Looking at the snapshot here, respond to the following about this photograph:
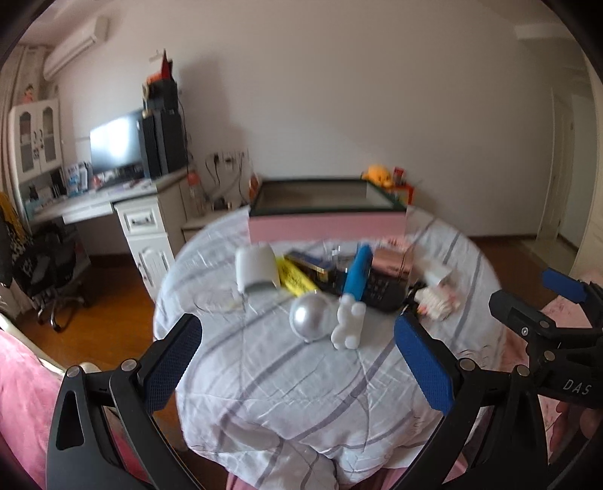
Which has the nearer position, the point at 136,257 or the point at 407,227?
the point at 407,227

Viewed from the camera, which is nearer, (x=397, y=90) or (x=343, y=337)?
(x=343, y=337)

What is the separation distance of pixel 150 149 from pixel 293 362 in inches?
50.86

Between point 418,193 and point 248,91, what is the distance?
1.383m

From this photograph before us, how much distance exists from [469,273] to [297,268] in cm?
26.4

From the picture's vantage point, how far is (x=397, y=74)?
1.143 metres

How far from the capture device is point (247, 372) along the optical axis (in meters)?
0.181

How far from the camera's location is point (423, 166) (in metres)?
1.452

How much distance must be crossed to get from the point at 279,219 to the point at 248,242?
69mm

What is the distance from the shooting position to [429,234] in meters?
0.396

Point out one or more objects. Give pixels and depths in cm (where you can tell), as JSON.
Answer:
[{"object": "silver ball", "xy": [312, 316], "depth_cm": 20.1}, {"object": "striped white cloth", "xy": [294, 381], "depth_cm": 17.3}, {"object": "open pink box", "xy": [325, 225], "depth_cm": 38.4}, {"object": "white desk", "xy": [94, 205]}, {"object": "monitor", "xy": [114, 145], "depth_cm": 110.1}, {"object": "blue case", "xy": [358, 273], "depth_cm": 24.8}]

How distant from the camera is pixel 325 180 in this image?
576 millimetres

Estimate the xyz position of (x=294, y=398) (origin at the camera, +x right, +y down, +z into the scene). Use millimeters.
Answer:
(-1, 123, 160)

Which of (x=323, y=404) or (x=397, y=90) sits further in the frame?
(x=397, y=90)

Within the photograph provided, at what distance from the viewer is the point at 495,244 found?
5.750 feet

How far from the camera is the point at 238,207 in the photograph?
1405mm

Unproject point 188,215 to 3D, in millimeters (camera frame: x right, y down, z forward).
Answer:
(-636, -189, 1265)

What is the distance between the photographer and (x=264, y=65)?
3.645 ft
